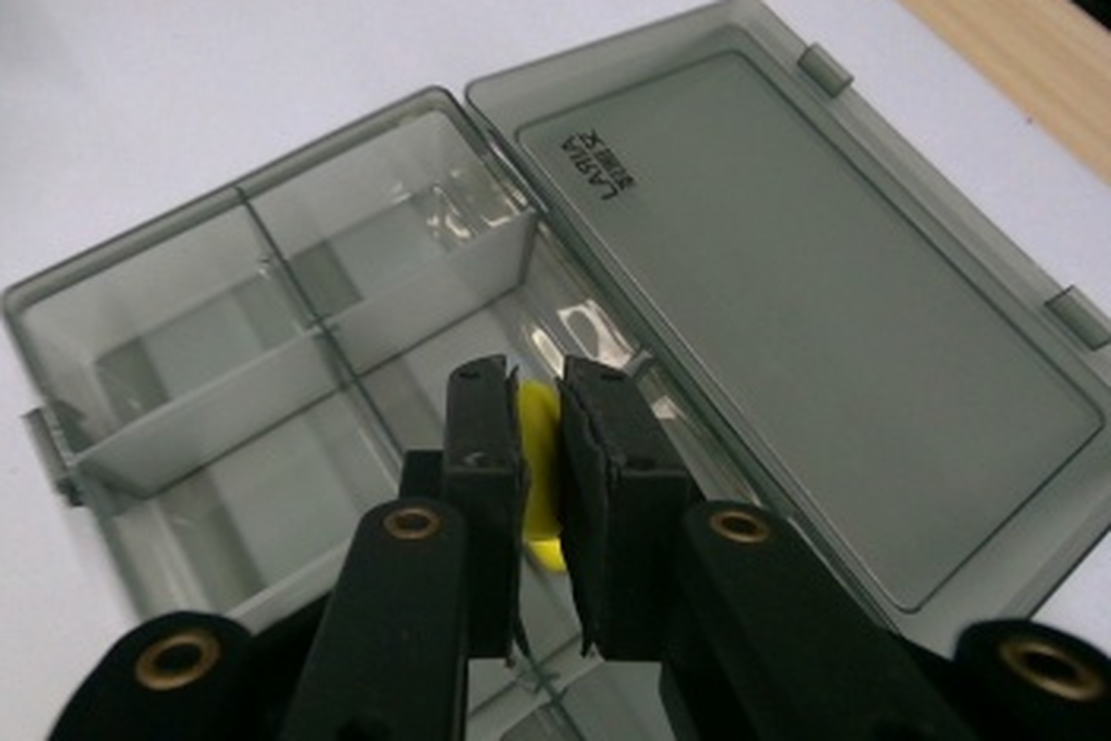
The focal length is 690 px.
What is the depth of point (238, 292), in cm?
21.4
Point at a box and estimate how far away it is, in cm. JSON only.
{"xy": [669, 213], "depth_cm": 22.4}
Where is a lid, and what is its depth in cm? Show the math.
Position in the image: (916, 400)
Opposite edges: (562, 54), (1081, 551)
Span in the image = sqrt((1081 - 562)^2 + (551 - 54)^2) = 719 px
Actual span ≈ 21.1 cm
Distance = focal length * actual span / span in the image = 690 * 21.1 / 719 = 20.2 cm
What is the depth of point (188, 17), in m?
0.26
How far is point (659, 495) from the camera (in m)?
0.07
